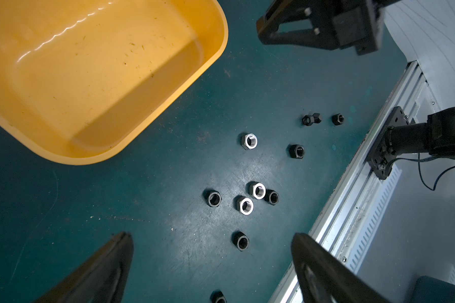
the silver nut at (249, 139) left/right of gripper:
right
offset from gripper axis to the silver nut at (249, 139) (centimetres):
6.3 right / 3.2 down
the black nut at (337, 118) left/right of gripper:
right
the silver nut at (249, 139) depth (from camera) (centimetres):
28.8
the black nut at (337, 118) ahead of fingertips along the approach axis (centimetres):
28.1
